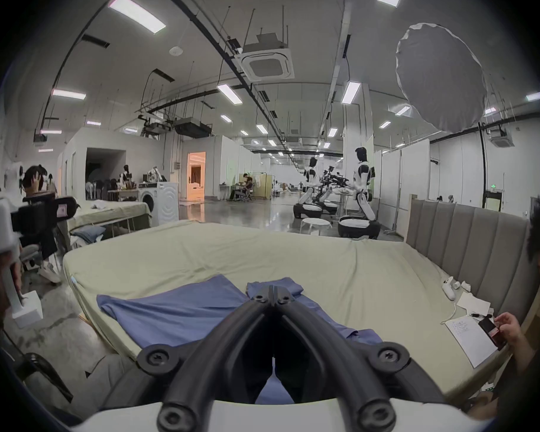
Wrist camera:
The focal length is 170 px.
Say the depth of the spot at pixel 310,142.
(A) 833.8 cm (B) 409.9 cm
A
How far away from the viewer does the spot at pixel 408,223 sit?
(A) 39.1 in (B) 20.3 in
A
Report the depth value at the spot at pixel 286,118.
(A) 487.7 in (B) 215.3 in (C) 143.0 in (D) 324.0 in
D
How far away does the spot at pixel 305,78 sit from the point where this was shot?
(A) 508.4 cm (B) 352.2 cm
A
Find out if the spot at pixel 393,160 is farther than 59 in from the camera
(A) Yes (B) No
A
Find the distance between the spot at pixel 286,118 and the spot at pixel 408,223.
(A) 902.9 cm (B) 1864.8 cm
A
